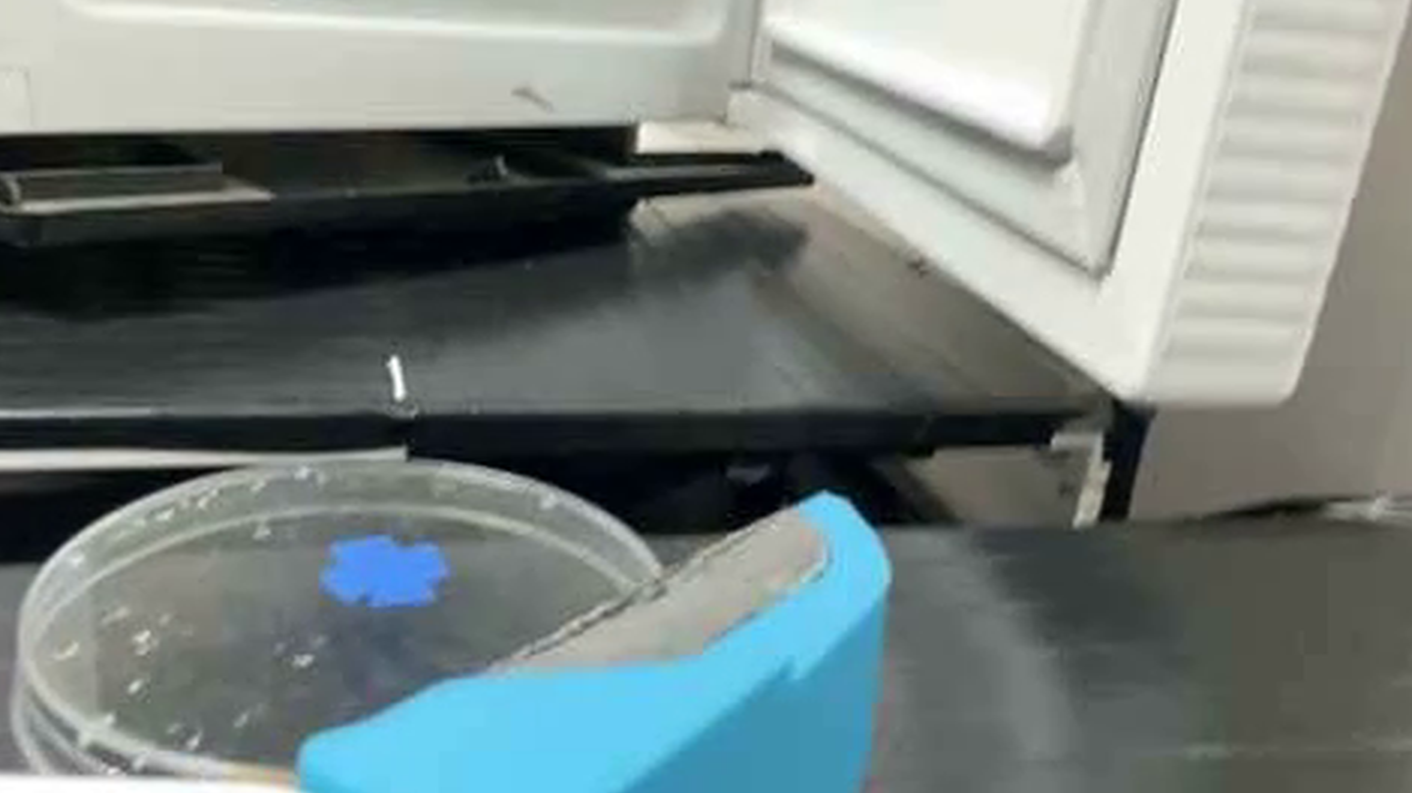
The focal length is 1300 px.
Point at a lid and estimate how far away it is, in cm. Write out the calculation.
Pixel: (250, 608)
Opposite edges: (18, 738), (516, 478)
Span in the image = sqrt((516 - 18)**2 + (738 - 478)**2) = 562 px
Actual span ~ 8.7 cm
Distance from the camera = focal length * actual span / span in the image = 1300 * 8.7 / 562 = 20.1 cm
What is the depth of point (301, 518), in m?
0.218
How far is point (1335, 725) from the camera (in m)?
0.208
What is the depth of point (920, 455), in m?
0.345
